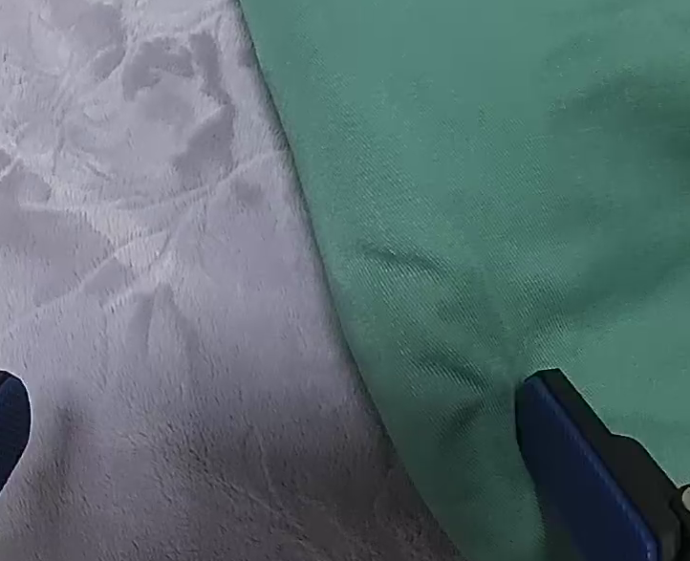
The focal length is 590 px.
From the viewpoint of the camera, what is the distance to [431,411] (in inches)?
4.78

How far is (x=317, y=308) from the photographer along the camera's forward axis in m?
0.136

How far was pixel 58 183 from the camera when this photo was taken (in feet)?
0.435

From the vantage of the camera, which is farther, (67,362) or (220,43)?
(220,43)

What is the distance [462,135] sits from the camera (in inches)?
4.63

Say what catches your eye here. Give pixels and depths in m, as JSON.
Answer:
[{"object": "green garment", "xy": [505, 11], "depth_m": 0.120}]

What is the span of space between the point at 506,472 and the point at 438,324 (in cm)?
3.5

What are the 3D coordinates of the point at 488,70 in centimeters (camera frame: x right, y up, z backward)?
(3.2, 4.4, -11.8)

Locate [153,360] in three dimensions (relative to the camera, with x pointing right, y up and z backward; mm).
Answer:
(-43, -19, -128)

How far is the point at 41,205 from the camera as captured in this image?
13.1cm

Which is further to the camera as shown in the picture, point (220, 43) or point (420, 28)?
point (220, 43)

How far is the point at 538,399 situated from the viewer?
0.106 m

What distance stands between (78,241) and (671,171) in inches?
5.75

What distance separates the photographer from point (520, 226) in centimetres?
11.8

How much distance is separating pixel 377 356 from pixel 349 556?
49mm

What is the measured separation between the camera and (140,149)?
0.137 meters

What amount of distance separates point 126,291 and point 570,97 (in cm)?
10.9
